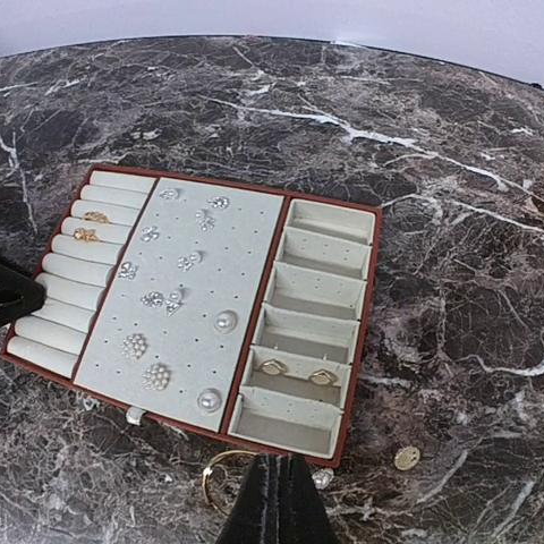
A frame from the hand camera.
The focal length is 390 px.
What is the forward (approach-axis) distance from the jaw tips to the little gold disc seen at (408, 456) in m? 0.066 meters.
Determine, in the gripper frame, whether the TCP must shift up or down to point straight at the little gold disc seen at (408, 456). Down.
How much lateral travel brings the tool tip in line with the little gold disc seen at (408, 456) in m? 0.072 meters right.
